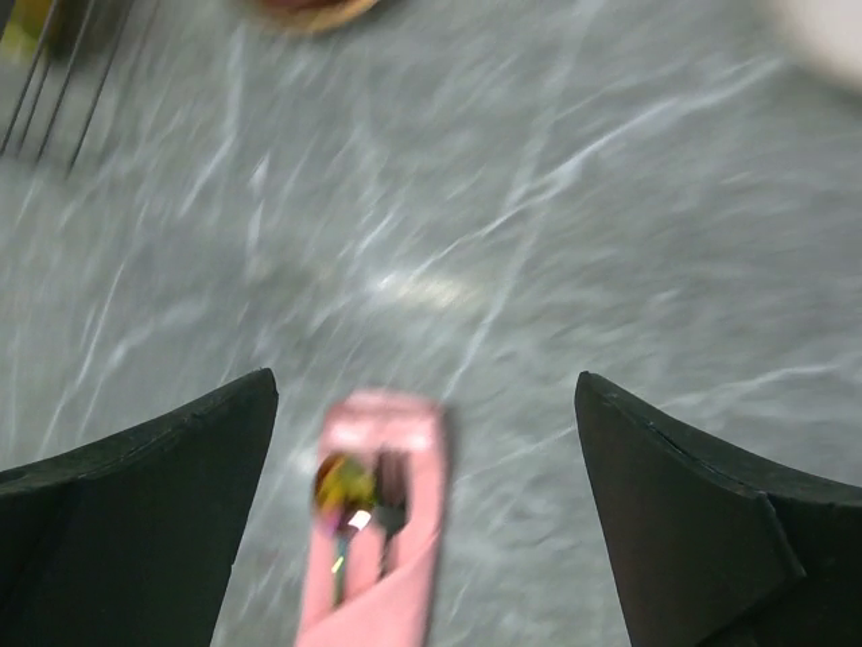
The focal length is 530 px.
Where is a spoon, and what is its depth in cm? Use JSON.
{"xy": [342, 498], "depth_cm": 35.3}
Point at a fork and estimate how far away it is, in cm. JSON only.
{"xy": [391, 465], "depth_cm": 34.7}
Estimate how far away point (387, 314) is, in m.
0.379
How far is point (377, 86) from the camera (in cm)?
39.0
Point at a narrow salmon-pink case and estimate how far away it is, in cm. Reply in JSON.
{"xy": [381, 613], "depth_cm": 34.4}
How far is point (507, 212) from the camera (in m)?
0.362
